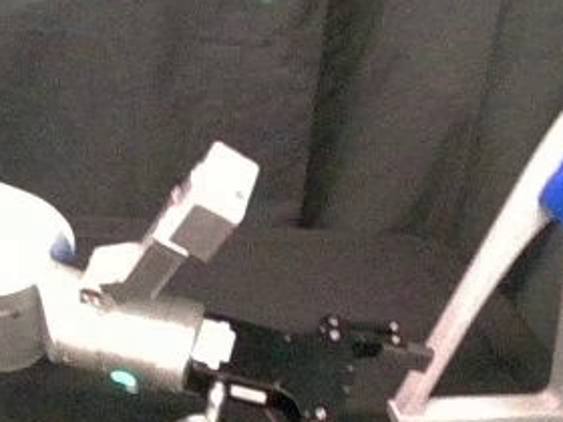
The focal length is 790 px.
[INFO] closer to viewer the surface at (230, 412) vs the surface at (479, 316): surface at (230, 412)
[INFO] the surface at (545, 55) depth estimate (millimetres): 880
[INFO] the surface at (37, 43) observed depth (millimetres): 817
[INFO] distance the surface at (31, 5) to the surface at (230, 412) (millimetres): 453
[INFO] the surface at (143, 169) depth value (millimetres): 888
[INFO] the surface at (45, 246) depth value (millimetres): 464
